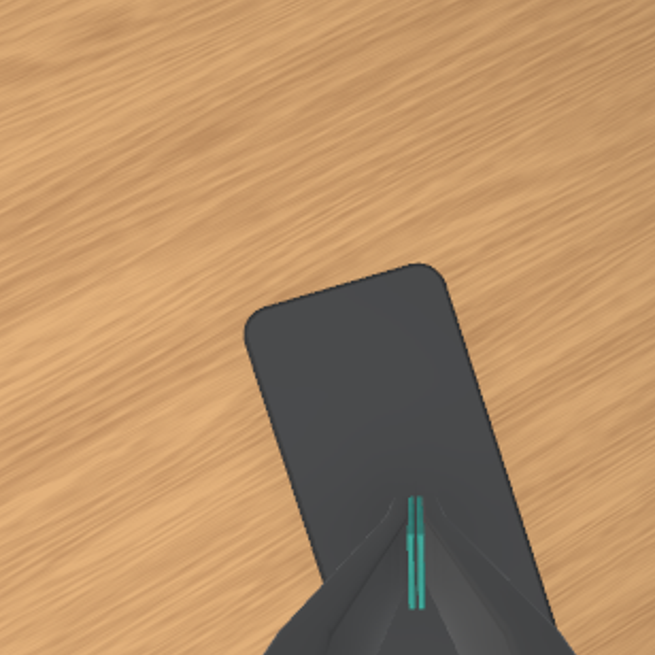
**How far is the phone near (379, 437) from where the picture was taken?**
Estimated at 145 millimeters.

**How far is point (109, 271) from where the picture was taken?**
Estimated at 175 millimeters.

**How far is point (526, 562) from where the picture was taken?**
Estimated at 129 millimeters.

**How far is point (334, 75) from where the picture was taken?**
Estimated at 186 millimeters.

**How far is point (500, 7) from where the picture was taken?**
Estimated at 188 millimeters.

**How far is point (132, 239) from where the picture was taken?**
Estimated at 177 millimeters.

